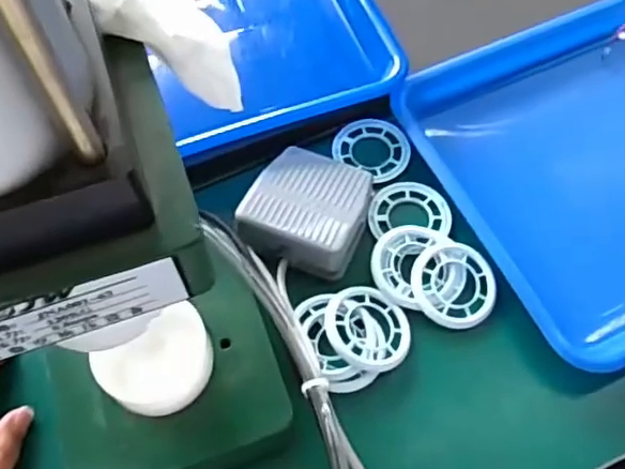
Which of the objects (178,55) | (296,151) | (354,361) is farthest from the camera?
(296,151)

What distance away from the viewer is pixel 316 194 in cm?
44.3

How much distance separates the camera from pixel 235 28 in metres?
0.524

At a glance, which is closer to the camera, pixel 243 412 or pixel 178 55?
pixel 178 55

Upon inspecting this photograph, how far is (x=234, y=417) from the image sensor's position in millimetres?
357

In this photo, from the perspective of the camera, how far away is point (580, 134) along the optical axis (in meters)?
0.543

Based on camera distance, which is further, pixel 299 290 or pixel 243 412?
pixel 299 290

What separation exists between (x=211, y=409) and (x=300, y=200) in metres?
0.151

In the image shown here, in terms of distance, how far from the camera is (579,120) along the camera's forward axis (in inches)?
21.29

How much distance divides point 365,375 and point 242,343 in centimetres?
8.4

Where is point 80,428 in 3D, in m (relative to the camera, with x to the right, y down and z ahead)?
(-0.125, 0.105, 0.351)

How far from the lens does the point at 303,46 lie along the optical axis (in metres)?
0.523

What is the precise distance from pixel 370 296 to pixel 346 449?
110 mm

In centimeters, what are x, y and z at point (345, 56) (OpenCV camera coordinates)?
(2.6, -14.1, 51.6)

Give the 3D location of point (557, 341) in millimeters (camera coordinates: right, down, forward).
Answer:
(147, 64, 392)

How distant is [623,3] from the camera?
0.539 meters

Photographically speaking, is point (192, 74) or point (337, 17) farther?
point (337, 17)

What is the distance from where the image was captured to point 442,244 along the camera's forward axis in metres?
0.442

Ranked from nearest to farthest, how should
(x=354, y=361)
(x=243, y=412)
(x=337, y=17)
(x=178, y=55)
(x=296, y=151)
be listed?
(x=178, y=55)
(x=243, y=412)
(x=354, y=361)
(x=296, y=151)
(x=337, y=17)

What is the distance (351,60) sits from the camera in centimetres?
51.3

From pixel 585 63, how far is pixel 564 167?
0.086 m

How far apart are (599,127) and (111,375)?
429 mm
